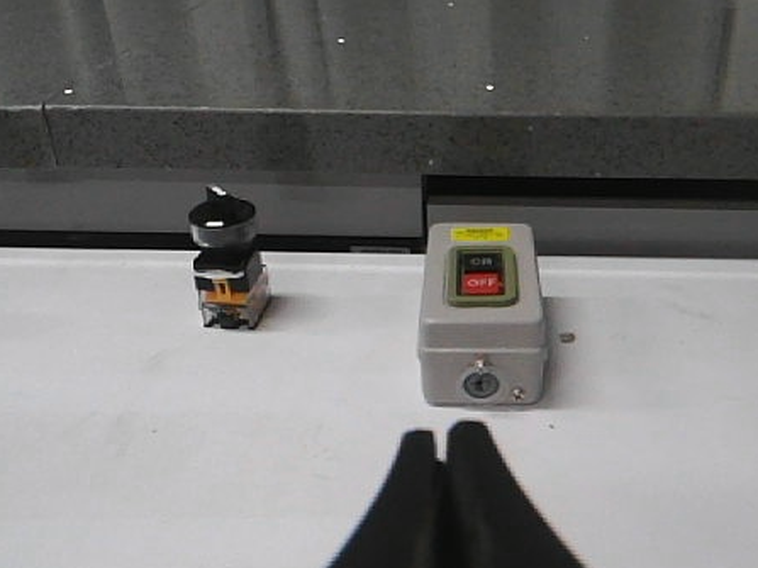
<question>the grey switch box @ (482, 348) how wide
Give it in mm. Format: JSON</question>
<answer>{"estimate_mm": 55}</answer>
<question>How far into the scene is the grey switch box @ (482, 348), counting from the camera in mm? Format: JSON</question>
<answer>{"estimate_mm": 376}</answer>
